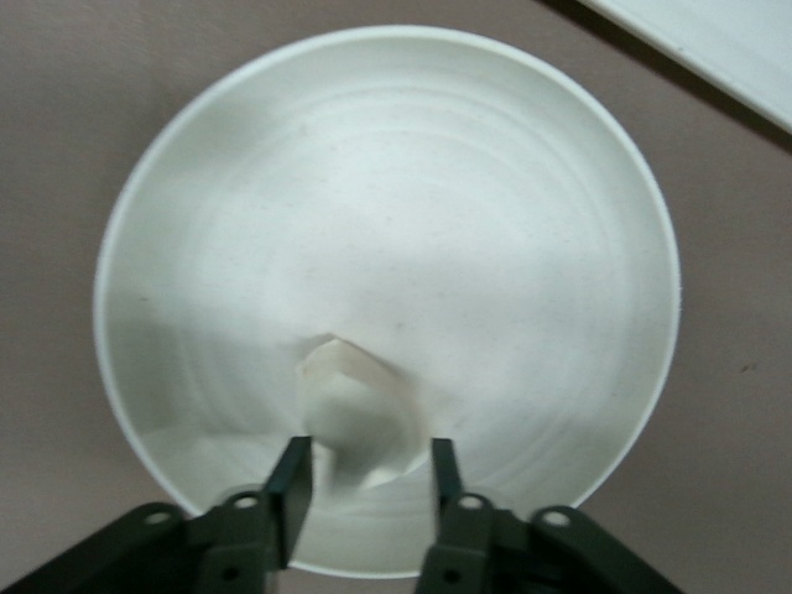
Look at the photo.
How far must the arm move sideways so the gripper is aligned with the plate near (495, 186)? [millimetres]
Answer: Right by 44 millimetres.
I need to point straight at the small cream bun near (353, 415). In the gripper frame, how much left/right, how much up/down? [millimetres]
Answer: Left by 6 millimetres and up by 22 millimetres.
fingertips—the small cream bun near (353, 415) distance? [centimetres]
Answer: 2.4 centimetres.
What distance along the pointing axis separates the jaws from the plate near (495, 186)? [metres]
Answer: 0.014 metres.
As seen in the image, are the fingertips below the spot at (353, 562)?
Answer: No.
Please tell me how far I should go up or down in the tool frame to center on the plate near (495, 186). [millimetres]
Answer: Up by 102 millimetres.
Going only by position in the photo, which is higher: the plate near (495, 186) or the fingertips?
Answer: The plate near (495, 186).
